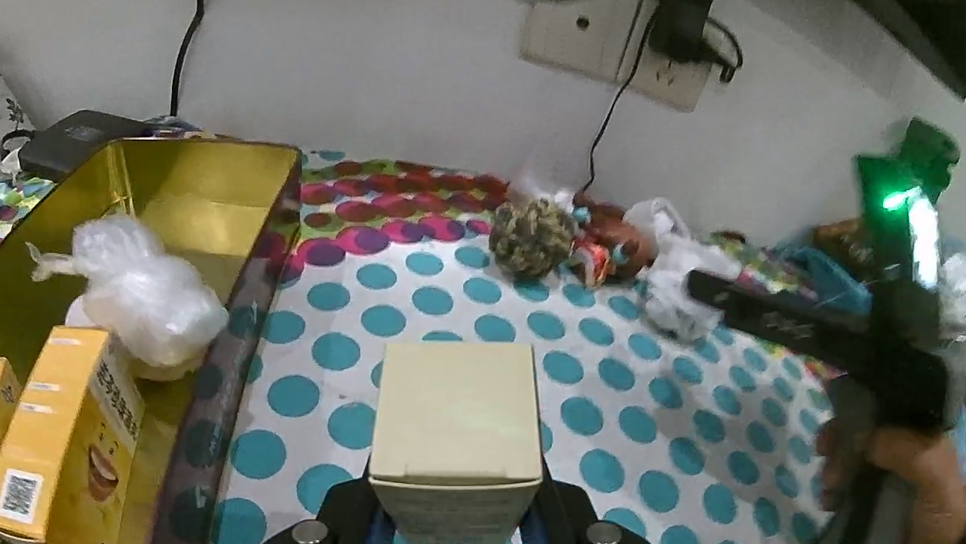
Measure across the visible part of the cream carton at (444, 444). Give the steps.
Physical size ≈ 2.9 cm
Endpoints: (371, 443), (542, 446)
Apparent size = sqrt((542 - 371)^2 + (446 - 443)^2) = 171 px
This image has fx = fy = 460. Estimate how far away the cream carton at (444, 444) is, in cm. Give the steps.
Distance from the camera = focal length * physical size / apparent size = 460 * 2.9 / 171 = 7.8 cm
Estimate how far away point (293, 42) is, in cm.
31.8
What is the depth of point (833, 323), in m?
0.148
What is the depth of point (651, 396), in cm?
24.9
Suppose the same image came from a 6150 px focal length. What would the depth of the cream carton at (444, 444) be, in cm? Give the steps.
Distance from the camera = focal length * physical size / apparent size = 6150 * 2.9 / 171 = 104.3 cm
